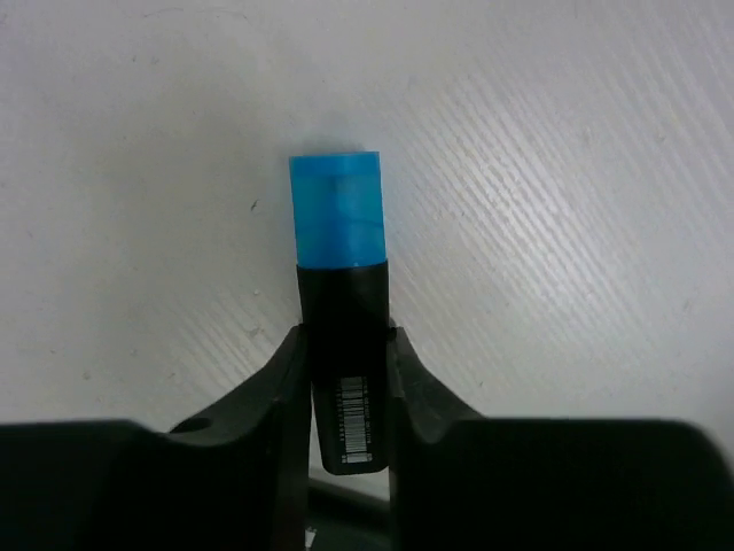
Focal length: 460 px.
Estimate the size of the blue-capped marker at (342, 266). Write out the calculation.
True size ≈ 9.8 cm
Opposite edges: (334, 154), (357, 473)
Size in pixels = √((357 − 334)² + (473 − 154)²) = 320 px
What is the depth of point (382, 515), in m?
0.163
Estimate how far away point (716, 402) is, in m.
0.161
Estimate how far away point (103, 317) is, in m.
0.150
